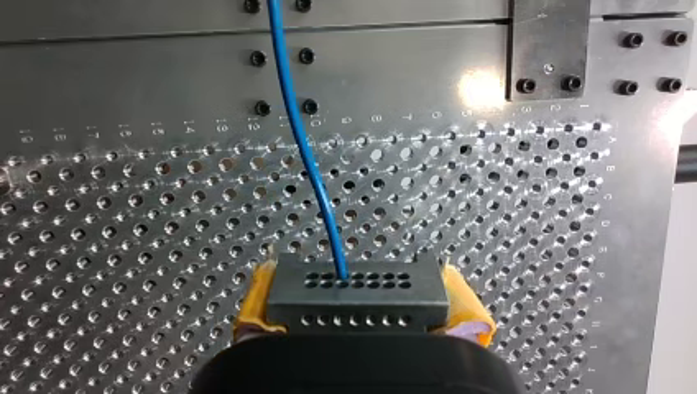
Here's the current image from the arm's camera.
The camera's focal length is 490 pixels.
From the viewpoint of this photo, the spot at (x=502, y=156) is 13.3 inches away.
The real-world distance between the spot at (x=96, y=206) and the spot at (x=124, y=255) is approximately 1.5 inches.
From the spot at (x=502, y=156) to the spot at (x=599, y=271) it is 4.7 inches.
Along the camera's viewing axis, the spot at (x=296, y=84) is 12.3 inches out.
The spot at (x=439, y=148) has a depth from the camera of 13.2 inches.
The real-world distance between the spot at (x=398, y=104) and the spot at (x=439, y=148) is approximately 1.6 inches.
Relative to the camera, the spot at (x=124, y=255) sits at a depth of 13.1 inches.
